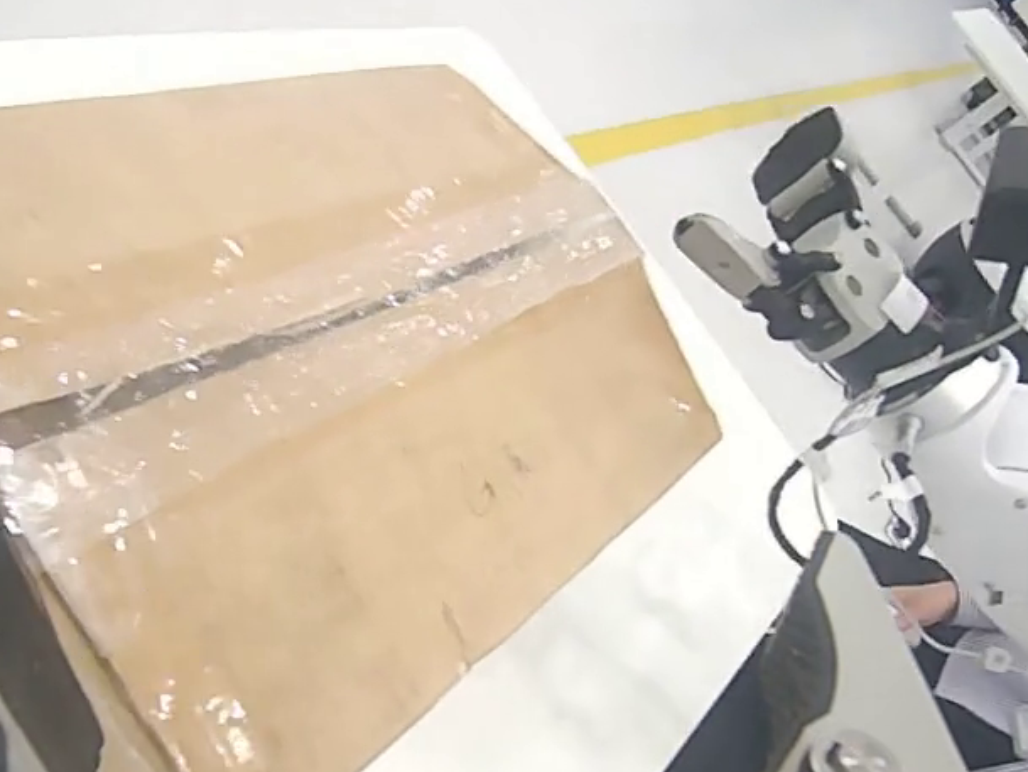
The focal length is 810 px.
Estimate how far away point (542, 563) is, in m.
0.293
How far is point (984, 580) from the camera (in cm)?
43.7
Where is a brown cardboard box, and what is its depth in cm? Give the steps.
Position in the image: (302, 377)
Edges: (57, 103), (455, 680)
Span in the image = sqrt((455 - 57)**2 + (680 - 103)**2) = 701 px
Actual span ~ 23.2 cm
Distance = focal length * actual span / span in the image = 810 * 23.2 / 701 = 26.8 cm
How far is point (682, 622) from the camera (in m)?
0.569
